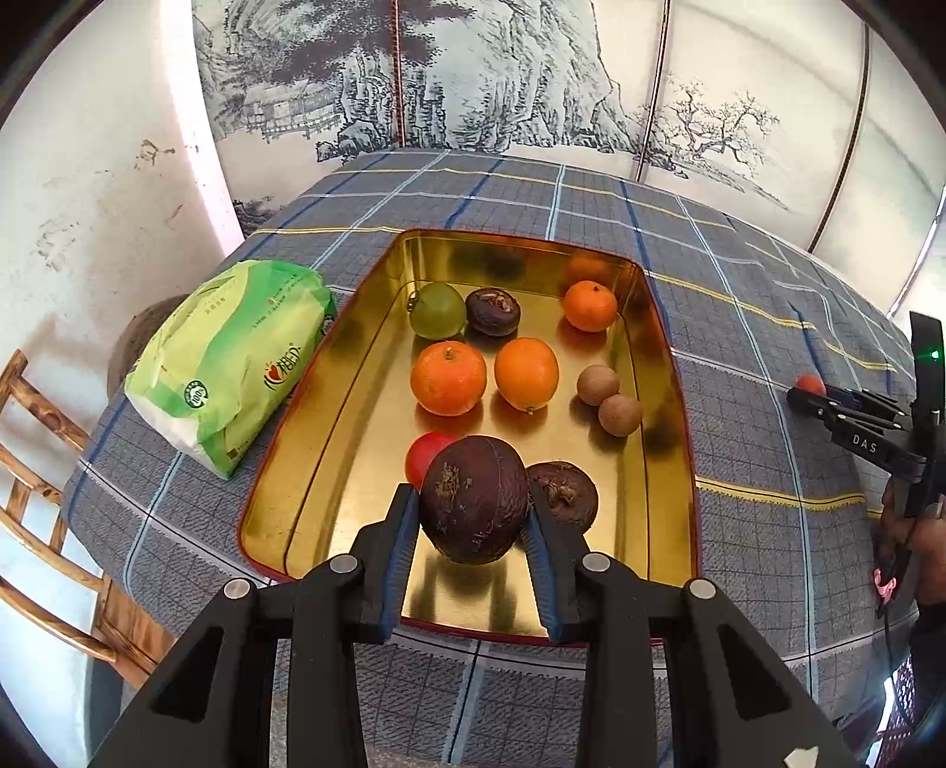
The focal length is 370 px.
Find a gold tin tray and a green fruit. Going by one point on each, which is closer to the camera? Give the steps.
Gold tin tray: pixel (330, 425), depth: about 19.1 cm
Green fruit: pixel (437, 309), depth: about 21.9 cm
Comparison: 19.1 < 21.9
Closer to the camera: gold tin tray
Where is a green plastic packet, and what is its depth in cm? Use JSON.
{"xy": [224, 355], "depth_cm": 16.5}
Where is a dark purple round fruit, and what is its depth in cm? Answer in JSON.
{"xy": [473, 502], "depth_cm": 10.2}
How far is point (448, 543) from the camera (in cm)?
10.4
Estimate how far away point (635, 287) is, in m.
0.23
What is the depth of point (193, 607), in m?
0.13
